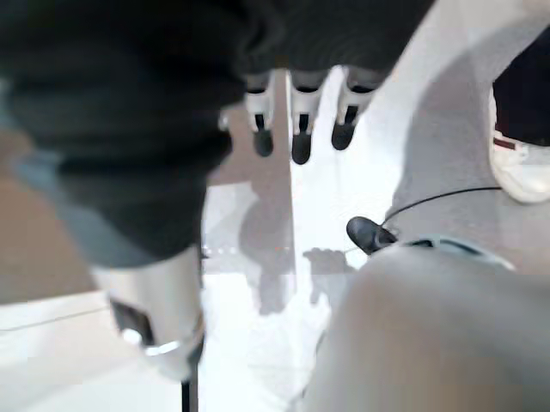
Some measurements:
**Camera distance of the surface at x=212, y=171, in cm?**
approx. 6.9 centimeters

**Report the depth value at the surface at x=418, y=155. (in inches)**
approx. 22.2 inches

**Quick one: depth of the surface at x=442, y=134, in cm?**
approx. 55.5 centimeters

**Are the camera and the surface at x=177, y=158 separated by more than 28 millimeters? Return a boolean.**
true

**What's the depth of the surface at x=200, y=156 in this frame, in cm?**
approx. 6.3 centimeters

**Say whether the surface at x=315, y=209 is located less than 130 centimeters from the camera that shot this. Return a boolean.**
true

